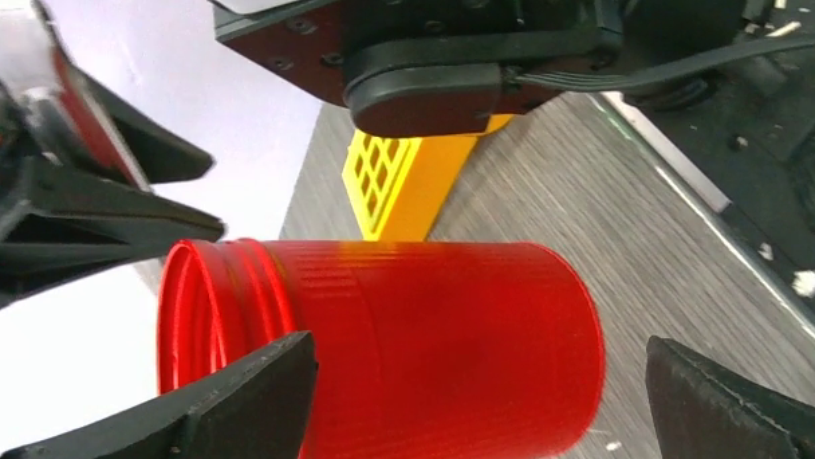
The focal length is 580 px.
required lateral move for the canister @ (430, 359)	Left.
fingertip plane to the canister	2.3 centimetres.
